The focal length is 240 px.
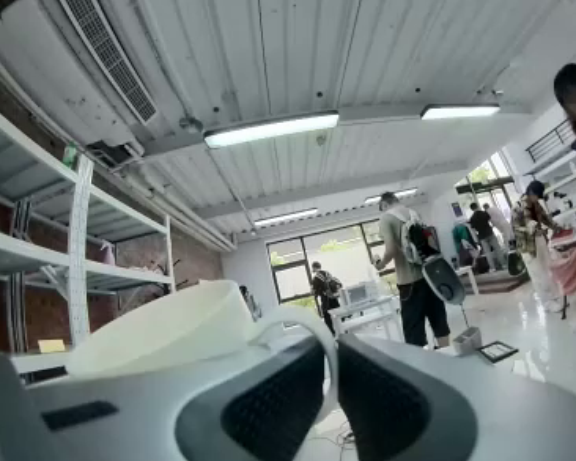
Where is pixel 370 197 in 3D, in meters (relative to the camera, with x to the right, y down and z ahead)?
(1.696, -0.683, 4.667)

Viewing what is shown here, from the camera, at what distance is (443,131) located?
3153 millimetres

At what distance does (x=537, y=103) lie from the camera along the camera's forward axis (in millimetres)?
2324

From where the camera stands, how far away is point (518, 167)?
14.511 feet

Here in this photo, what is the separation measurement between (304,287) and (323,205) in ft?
6.125

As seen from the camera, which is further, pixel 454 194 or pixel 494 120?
pixel 454 194

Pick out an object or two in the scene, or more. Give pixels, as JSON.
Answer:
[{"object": "cup", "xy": [158, 323]}, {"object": "thin handle", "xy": [331, 362]}]

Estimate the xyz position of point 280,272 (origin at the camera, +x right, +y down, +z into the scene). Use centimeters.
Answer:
(-17.0, 96.2, 538.5)

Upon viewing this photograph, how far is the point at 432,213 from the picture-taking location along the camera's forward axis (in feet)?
16.899

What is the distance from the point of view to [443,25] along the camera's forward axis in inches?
56.01

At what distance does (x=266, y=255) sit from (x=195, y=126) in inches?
158.51

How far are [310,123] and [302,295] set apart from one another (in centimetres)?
397.3

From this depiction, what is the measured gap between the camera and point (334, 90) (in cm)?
218.9

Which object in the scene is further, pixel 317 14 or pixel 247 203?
pixel 247 203

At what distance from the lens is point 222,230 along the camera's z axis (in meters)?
5.489

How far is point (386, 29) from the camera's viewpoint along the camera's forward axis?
151.0 centimetres

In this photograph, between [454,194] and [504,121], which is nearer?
[504,121]

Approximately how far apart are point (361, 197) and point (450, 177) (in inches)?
86.92
